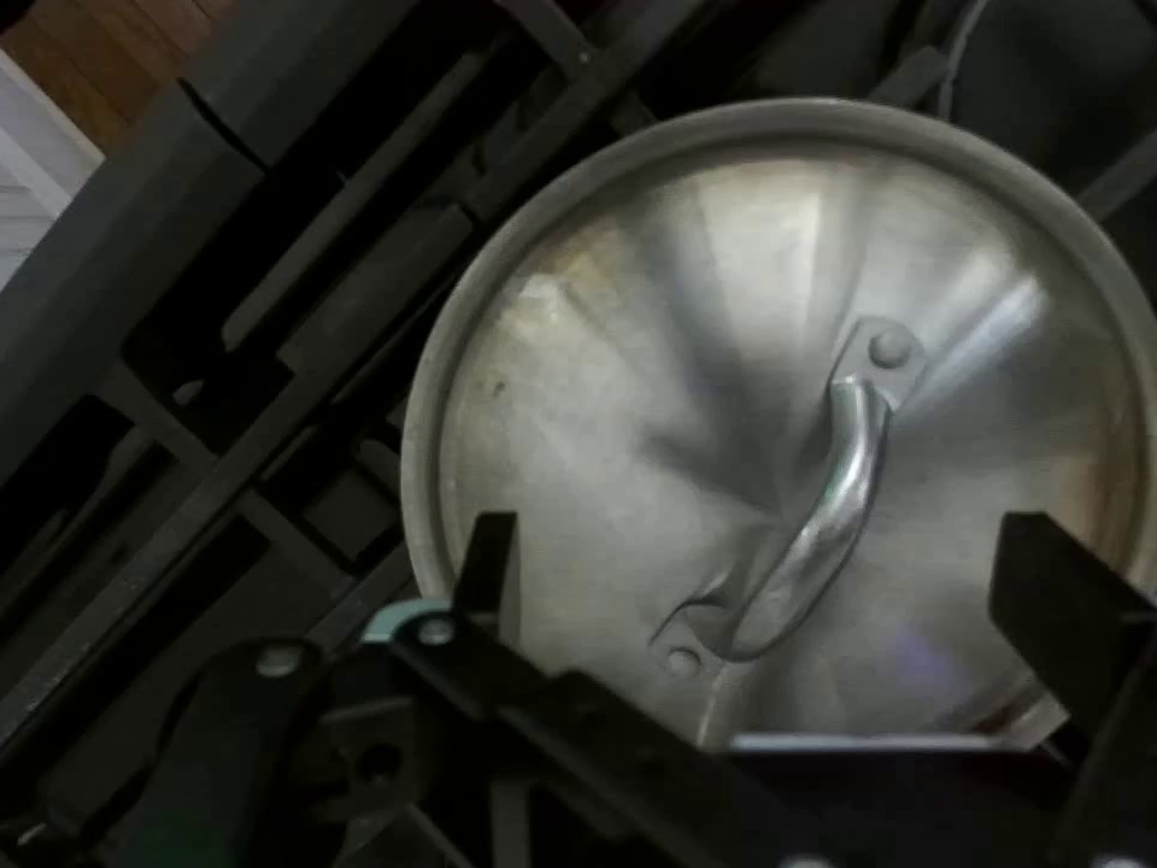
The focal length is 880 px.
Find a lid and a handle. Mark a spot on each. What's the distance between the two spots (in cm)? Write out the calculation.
Lid: pixel (798, 347), depth ≈ 21.5 cm
Handle: pixel (745, 613), depth ≈ 21.1 cm
Difference in the image plane ≈ 6.5 cm
Depth difference = 21.5 - 21.1 = 0.4 cm
Straight-line distance = sqrt(difference in the image plane^2 + depth difference^2) = sqrt(6.5^2 + 0.4^2) = 6.5 cm
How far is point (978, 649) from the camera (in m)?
0.233
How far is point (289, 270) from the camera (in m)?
0.262
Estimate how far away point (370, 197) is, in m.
0.252
